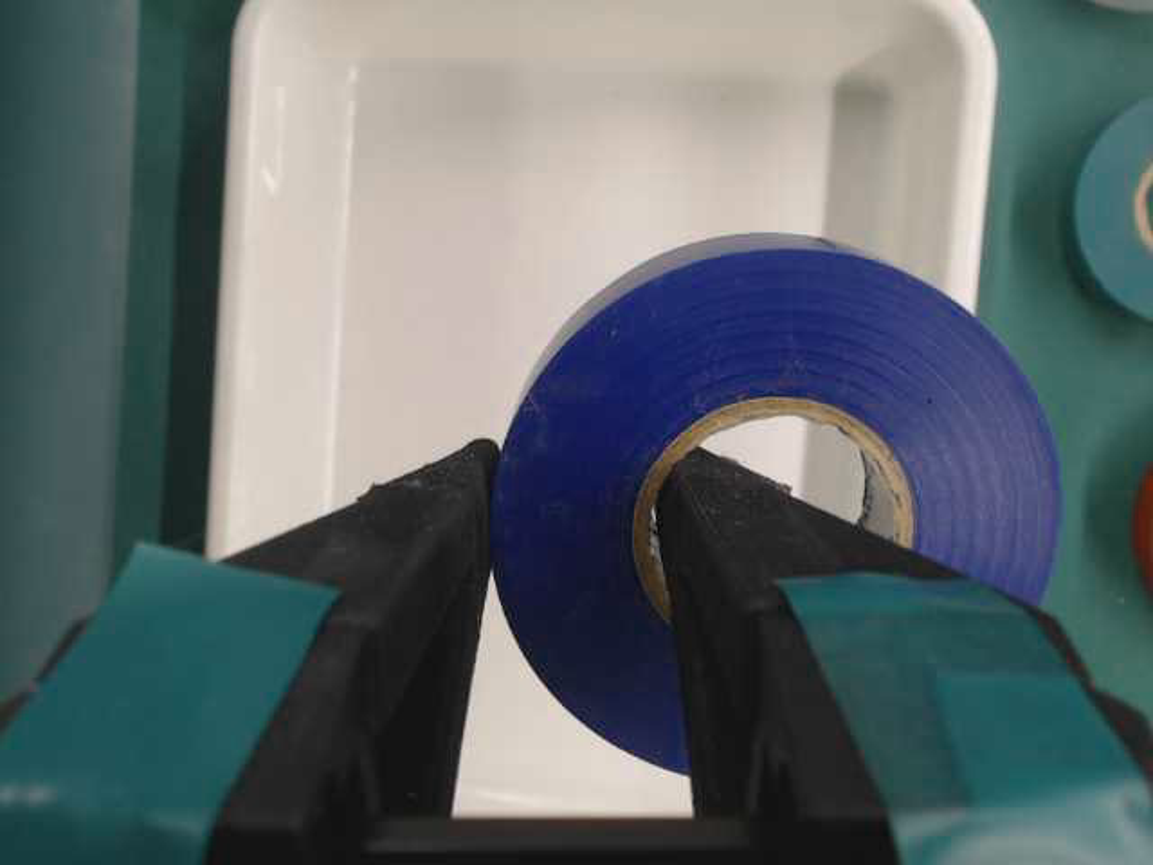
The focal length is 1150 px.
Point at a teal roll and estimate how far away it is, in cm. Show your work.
Pixel: (1114, 184)
Edge pixels: (1113, 123), (1113, 298)
Apparent size = 298 - 123 = 175 px
Real size ≈ 5.3 cm
Distance = focal length × real size / apparent size = 1150 × 5.3 / 175 = 34.8 cm
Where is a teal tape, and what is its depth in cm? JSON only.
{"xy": [995, 761], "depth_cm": 7.1}
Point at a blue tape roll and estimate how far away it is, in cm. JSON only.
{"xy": [723, 323], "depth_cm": 13.4}
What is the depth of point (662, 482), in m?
0.139
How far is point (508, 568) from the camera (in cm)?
14.3
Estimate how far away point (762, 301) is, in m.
0.133
